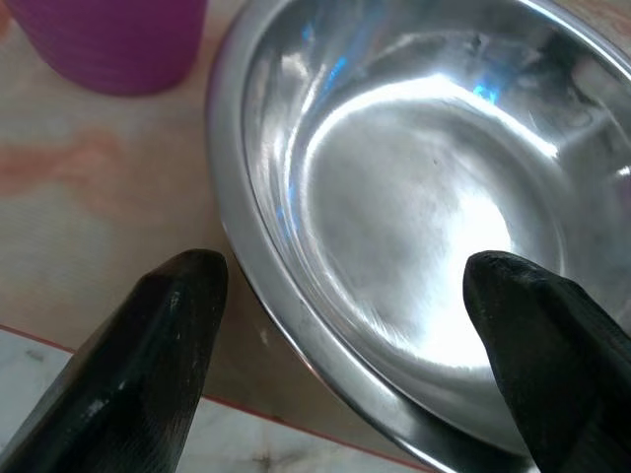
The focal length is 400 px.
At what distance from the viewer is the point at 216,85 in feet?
0.31

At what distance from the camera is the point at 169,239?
122 millimetres

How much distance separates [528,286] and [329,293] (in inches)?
2.36

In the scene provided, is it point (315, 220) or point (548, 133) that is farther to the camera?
point (548, 133)

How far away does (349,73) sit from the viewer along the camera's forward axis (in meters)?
0.14

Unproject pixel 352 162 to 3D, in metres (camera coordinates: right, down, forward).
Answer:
(0.012, -0.027, 0.147)

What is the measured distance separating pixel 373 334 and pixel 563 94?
13.1 centimetres

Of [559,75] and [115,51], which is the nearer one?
[115,51]

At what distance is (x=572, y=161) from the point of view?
0.17 m

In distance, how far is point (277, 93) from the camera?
12.0 cm

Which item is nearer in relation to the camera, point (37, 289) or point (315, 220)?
point (37, 289)

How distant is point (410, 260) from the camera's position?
138mm

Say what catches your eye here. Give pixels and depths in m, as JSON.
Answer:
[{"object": "shiny steel bowl", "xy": [414, 197], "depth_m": 0.151}, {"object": "marbled counter", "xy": [78, 187], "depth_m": 0.122}, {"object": "purple cup", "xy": [108, 40], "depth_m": 0.111}]

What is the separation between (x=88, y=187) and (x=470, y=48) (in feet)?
0.49

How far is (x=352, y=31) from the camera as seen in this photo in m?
0.13

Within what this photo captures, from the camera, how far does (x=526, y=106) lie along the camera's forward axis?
171mm

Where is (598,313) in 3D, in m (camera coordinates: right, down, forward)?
(0.048, 0.013, 0.068)

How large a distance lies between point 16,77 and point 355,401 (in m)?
0.15
